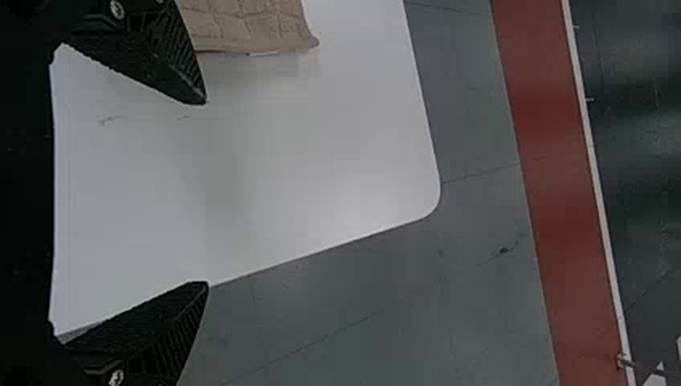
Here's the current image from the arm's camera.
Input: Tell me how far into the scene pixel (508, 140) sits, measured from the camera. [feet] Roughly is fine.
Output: It's about 6 feet away.
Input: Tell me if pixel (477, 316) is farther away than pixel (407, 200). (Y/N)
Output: Y
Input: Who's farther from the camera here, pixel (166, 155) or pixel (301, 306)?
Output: Pixel (301, 306), it's more distant.
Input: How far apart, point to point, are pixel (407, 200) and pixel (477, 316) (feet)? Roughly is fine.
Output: 5 feet
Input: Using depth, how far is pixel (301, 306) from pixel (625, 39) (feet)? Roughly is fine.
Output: Looks like 12 feet.
